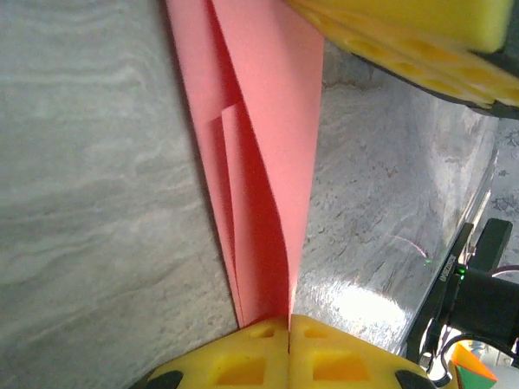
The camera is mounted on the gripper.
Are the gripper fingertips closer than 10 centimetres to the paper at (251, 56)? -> Yes.
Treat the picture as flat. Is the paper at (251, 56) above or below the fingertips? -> Above.
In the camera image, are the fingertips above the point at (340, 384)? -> Yes.
